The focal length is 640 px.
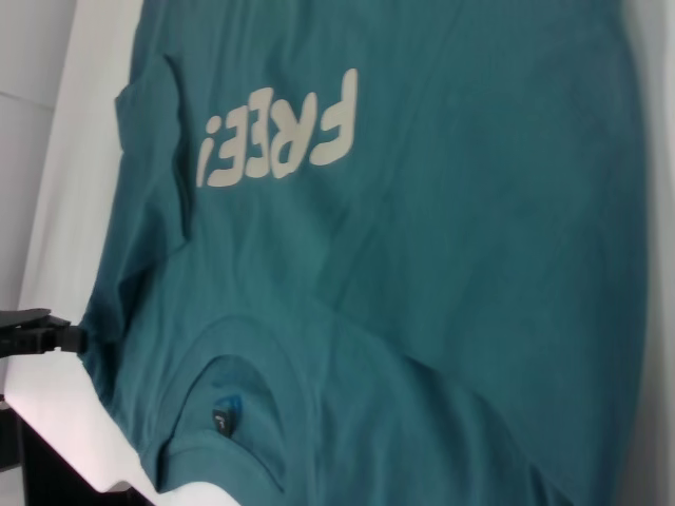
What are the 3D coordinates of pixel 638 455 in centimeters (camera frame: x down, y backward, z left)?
(6.1, -19.7, -9.0)

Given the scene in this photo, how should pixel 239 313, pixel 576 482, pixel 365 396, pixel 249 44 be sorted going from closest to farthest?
pixel 576 482
pixel 365 396
pixel 239 313
pixel 249 44

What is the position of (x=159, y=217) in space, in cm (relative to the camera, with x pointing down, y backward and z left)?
(-2.9, -48.9, 14.0)

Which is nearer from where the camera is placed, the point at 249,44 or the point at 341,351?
the point at 341,351

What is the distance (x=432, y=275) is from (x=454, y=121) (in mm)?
65

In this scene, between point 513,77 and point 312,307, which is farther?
point 312,307

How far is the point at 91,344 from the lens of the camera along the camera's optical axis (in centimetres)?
55.4

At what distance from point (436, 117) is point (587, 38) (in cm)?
7.1

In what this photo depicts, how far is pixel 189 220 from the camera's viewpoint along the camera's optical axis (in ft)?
1.520

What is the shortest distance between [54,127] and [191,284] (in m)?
0.539

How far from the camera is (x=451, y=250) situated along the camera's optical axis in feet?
0.841

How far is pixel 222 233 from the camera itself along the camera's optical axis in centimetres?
42.1

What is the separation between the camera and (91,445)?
1.875ft

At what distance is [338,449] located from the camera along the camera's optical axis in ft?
0.956

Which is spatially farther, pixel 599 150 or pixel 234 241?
pixel 234 241

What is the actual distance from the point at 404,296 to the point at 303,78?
0.536 ft

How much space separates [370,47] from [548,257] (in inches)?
6.20

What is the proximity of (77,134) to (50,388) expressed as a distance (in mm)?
295

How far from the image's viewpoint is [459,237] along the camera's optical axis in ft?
0.835

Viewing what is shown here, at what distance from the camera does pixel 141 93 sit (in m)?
0.551

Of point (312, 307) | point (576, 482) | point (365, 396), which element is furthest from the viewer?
point (312, 307)

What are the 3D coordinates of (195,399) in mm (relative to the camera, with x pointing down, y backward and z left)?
(93, -414, 96)

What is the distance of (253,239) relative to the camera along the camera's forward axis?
0.386m
